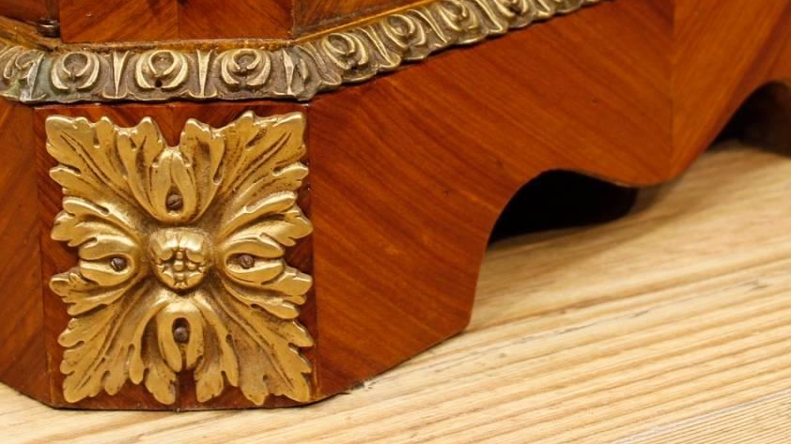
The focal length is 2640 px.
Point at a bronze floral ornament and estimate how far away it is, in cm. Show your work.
Location: (182, 256)
Endpoints: (153, 121), (208, 398)
Size in pixels = √((208 - 153)² + (398 - 121)²) = 282 px
Actual size ≈ 8.3 cm
Depth = focal length · actual size / size in pixels = 2640 · 8.3 / 282 = 77.7 cm
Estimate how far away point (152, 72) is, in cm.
76.0
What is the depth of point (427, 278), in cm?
81.5
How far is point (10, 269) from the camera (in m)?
0.790
